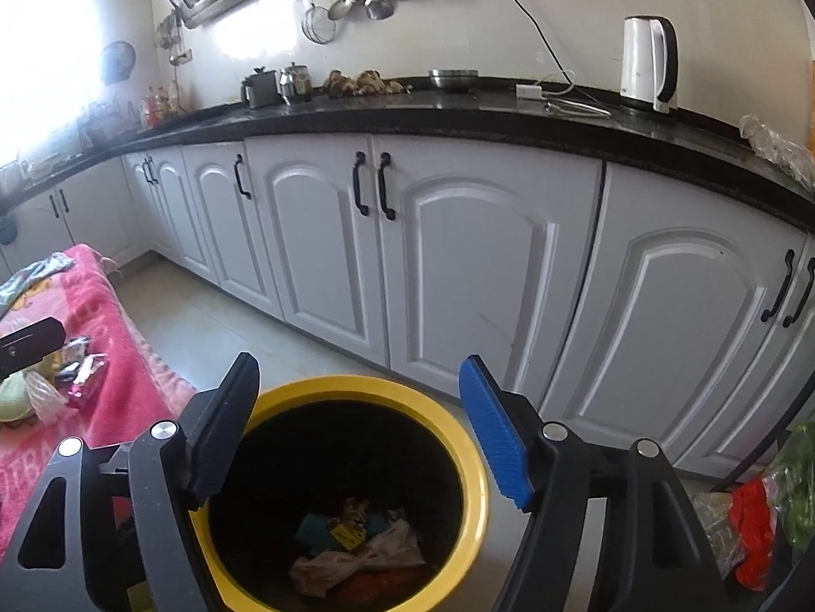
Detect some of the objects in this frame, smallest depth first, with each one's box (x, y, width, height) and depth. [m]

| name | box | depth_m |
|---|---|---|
| clear plastic bag | [289, 519, 136, 79] | 0.333 |
| metal bowl | [429, 69, 50, 23] | 0.814 |

